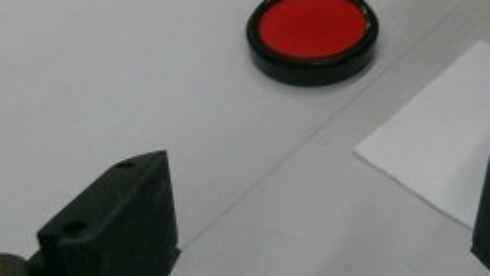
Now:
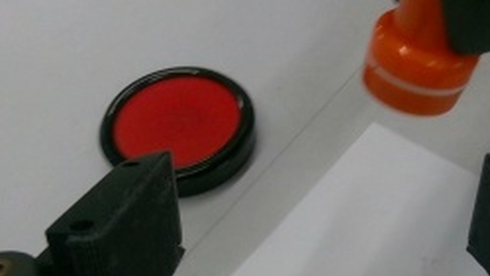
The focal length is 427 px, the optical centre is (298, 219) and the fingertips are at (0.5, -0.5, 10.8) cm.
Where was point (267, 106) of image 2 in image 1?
[386, 24]
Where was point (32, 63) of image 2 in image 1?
out of view
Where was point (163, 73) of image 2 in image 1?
out of view
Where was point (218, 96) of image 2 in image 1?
[347, 10]
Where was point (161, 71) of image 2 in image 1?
out of view
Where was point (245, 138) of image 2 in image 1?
[373, 40]
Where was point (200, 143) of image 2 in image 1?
[335, 42]
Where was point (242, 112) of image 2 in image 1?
[367, 24]
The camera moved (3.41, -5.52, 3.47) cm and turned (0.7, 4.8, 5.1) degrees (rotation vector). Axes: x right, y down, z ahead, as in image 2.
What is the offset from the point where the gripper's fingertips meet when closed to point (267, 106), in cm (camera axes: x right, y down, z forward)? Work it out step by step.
In image 1: (386, 24)
Lens distortion: small
With the camera's turn undone = (386, 24) rotated by (-0.7, -4.8, -5.1) degrees = (332, 27)
Disparity in y = 27 - 106 = -79 px
Pixels from centre = 27 - 219 = -192 px
Depth = (focal length * move down - pixels from centre * move ahead) / disparity = (427 * (-5.52) - (-192) * 3.47) / (-79) = (-2357.04 - (-666.24)) / (-79) = -1690.8 / (-79) = 21.4 cm
Right of the camera = (x - centre x) * depth / focal length = (267 - 298) * 21.4 / 427 = -1.6 cm
Down from the camera = (y - centre y) * depth / focal length = (106 - 219) * 21.4 / 427 = -5.7 cm
From the fingertips = (right, down, depth) - fingertips = (-1.6, -5.7, 21.4) - (0.5, -0.5, 10.8) = (-2.1, -5.2, 10.6) cm
Would the fingertips close on that exact spot? no
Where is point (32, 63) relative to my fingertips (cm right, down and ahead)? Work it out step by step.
In image 1: out of view, so can't triangulate
Depth by eye ≈ 22.9 cm
Right of the camera ≈ -14.4 cm
Down from the camera ≈ -8.5 cm
From the fingertips = (right, down, depth) - fingertips = (-14.4, -8.5, 22.9) - (0.5, -0.5, 10.8) = (-14.9, -8.0, 12.1) cm
Would the fingertips close on that exact spot? no
